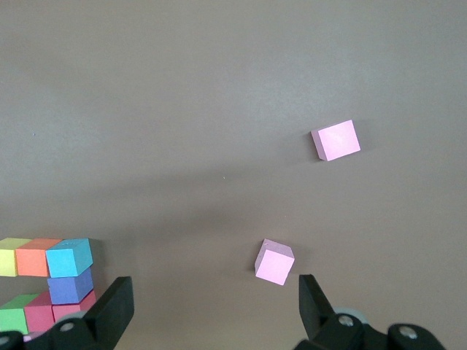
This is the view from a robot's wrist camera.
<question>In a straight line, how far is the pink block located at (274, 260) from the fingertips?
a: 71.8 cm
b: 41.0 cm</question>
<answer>b: 41.0 cm</answer>
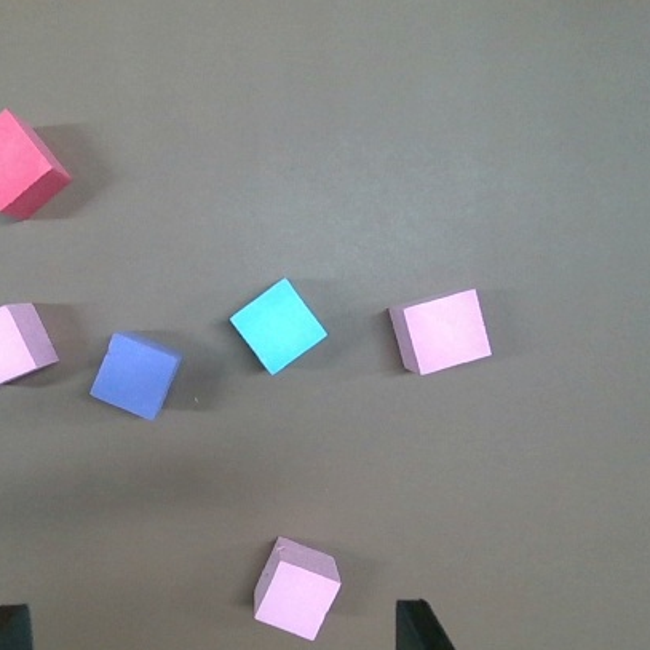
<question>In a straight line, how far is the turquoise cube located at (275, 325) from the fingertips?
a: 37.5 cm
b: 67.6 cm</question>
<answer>a: 37.5 cm</answer>
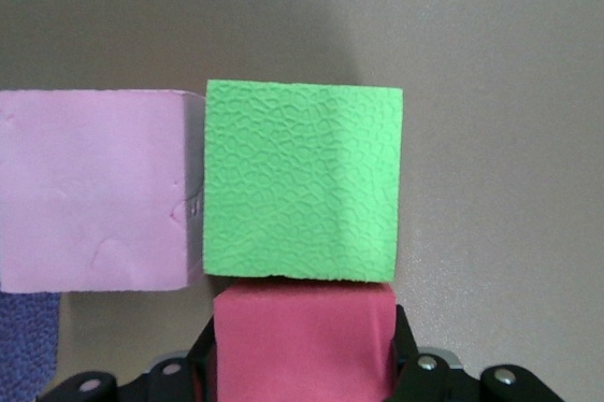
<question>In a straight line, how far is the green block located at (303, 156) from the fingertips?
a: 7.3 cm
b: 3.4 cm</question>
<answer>a: 7.3 cm</answer>
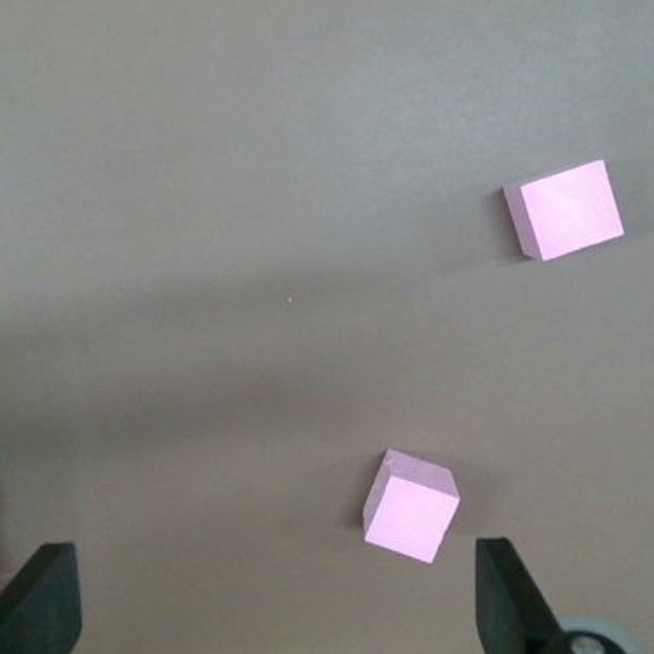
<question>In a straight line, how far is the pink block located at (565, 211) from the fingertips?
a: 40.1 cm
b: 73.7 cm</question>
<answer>a: 40.1 cm</answer>
